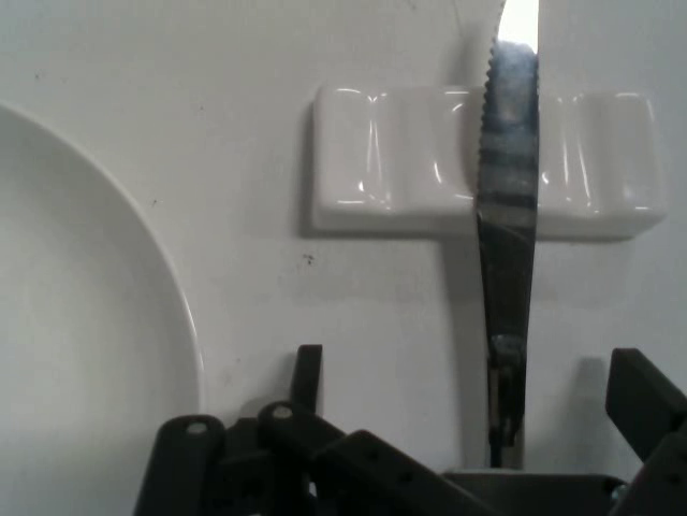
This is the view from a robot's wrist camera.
Please report the distance between the lens and the spot at [349, 110].
Answer: roughly 19.7 cm
What's the camera depth reading for the spot at [262, 20]?
Answer: roughly 21.5 cm
Depth estimate for the spot at [599, 458], please.
Answer: roughly 19.8 cm
I'm wondering how far the spot at [275, 184] is from the spot at [349, 110].
Answer: roughly 3.3 cm
